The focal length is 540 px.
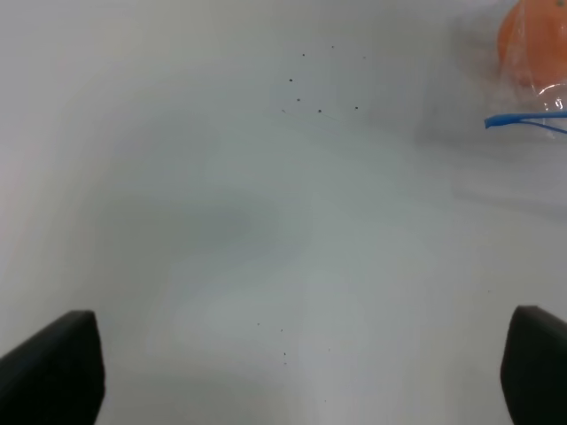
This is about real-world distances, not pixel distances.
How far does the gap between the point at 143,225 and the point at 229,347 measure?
0.399 ft

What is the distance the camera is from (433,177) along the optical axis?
45.3 centimetres

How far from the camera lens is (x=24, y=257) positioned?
16.40 inches

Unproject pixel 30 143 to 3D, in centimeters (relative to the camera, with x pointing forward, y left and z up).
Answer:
(46.4, 22.0, 6.2)

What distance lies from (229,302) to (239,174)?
111mm

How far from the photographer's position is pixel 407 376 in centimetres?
37.2

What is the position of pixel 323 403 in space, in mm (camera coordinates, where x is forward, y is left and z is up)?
(362, -24, -126)

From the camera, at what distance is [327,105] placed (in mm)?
489

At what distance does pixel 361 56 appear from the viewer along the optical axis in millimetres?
520

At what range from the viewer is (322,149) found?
1.524 ft

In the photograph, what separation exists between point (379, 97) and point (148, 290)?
10.47 inches

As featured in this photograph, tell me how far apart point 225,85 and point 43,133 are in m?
0.163

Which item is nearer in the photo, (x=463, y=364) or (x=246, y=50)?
(x=463, y=364)

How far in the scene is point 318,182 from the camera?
0.448 m

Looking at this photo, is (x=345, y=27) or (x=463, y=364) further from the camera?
(x=345, y=27)

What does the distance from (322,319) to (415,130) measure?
0.194 m

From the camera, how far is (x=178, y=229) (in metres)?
0.426

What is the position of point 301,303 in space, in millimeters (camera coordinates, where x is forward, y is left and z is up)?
(400, -10, -65)

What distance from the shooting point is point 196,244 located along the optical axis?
16.56 inches
